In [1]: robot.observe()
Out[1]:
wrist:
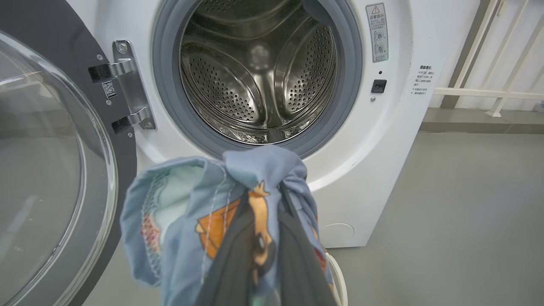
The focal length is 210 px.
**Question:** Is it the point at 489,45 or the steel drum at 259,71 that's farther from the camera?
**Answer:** point at 489,45

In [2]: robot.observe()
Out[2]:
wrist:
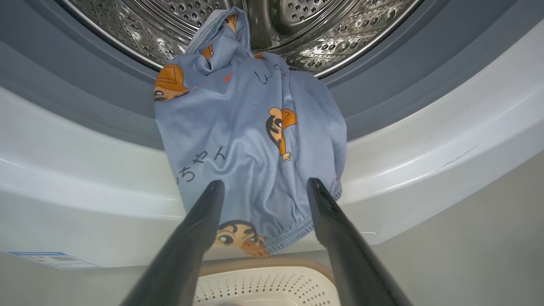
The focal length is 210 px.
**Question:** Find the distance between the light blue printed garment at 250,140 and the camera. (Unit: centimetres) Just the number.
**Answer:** 12.0

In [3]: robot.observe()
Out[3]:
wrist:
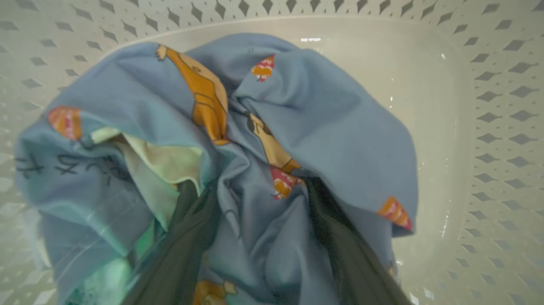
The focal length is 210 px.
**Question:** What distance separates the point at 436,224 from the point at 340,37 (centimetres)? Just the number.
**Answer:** 12.8

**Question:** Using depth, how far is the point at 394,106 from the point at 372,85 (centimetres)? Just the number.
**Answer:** 2.0

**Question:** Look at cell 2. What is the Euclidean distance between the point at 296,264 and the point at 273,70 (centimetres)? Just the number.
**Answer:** 23.1

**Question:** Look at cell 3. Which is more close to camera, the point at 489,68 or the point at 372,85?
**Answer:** point at 489,68

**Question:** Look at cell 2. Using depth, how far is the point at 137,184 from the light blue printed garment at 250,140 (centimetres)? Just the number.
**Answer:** 11.0

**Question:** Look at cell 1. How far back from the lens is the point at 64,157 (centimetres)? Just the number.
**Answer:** 21.7

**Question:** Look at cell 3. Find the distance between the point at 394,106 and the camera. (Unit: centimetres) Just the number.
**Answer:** 12.8

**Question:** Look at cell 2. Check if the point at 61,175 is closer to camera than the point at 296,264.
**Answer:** Yes

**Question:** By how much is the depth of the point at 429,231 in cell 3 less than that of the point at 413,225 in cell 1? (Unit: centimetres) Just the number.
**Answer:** 48.5

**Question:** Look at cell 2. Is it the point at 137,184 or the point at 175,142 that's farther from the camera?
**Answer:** point at 137,184

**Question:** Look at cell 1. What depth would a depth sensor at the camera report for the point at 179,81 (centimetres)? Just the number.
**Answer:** 33.5

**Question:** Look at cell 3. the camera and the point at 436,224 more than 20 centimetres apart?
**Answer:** No

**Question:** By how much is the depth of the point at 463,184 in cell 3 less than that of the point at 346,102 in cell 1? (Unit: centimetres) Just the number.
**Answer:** 22.8

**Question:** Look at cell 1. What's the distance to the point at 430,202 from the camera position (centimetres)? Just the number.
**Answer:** 69.0

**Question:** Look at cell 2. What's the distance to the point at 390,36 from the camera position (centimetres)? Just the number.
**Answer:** 15.5

